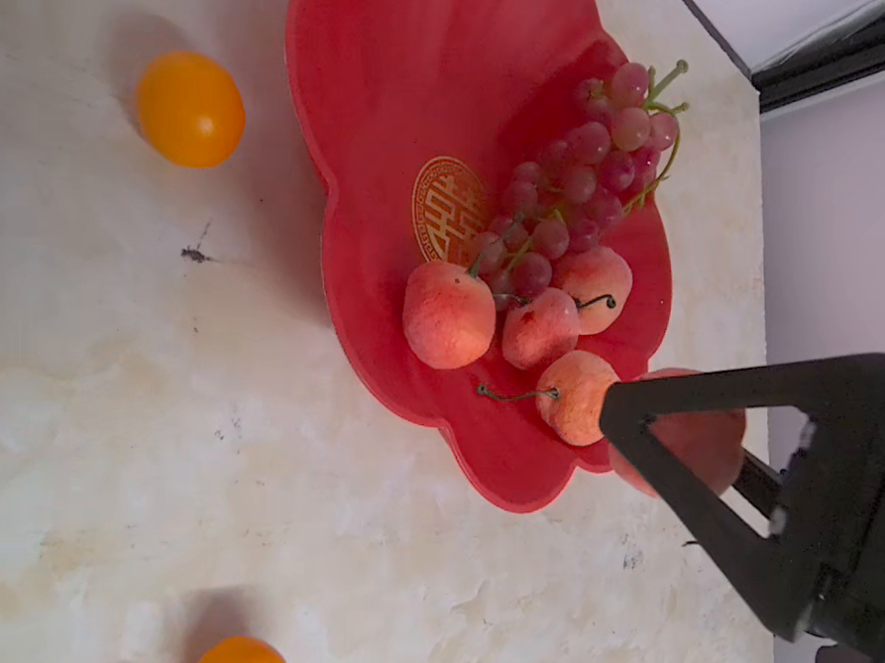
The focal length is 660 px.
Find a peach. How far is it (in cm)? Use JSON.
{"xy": [448, 299], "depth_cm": 26.6}
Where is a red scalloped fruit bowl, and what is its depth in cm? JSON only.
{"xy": [448, 40], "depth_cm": 31.5}
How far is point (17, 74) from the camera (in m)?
0.194
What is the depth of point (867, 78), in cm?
64.6
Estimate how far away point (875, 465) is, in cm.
14.1
